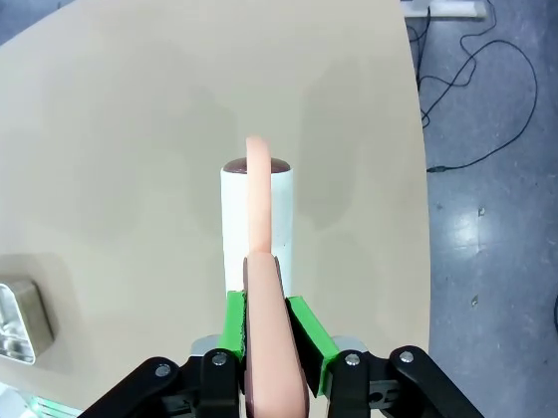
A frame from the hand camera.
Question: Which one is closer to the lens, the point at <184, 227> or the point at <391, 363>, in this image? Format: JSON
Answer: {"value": "point at <391, 363>"}

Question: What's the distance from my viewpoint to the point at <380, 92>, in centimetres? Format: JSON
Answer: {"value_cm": 31.7}

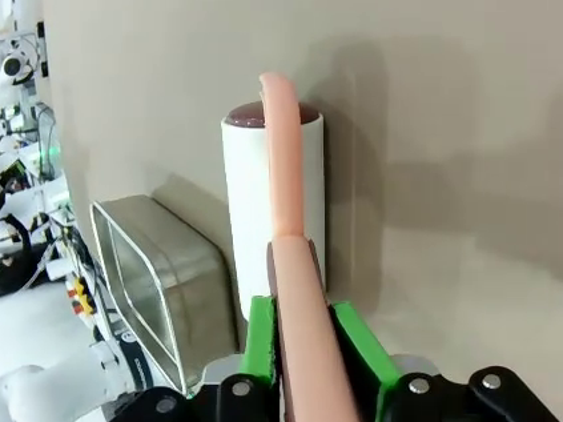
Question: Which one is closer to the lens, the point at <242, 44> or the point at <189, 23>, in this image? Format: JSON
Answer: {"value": "point at <242, 44>"}

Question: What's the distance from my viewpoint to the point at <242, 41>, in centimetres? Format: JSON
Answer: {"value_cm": 26.2}

